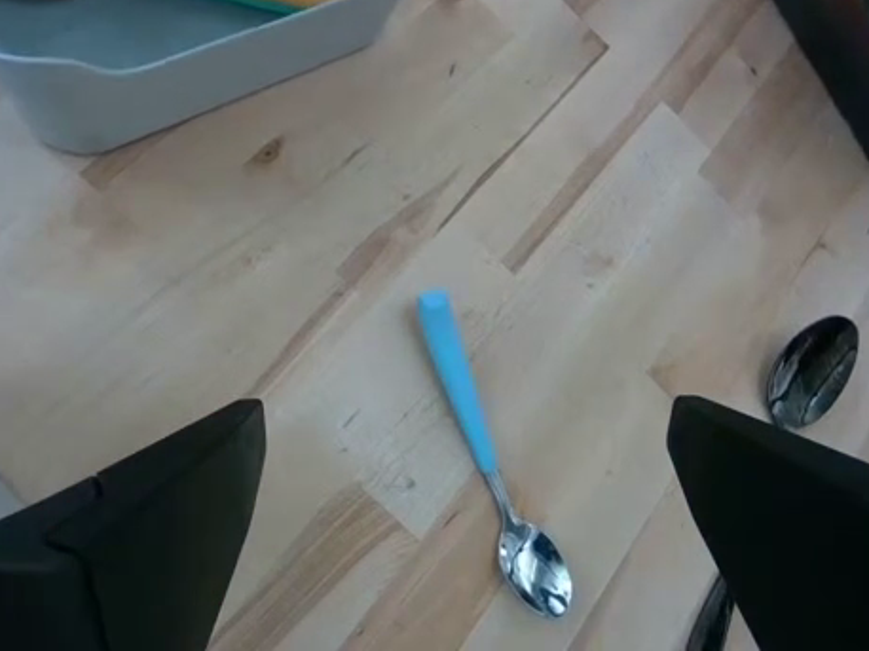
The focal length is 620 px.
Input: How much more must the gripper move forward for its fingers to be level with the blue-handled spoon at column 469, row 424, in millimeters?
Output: 154
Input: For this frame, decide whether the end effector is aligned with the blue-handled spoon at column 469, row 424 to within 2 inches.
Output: No
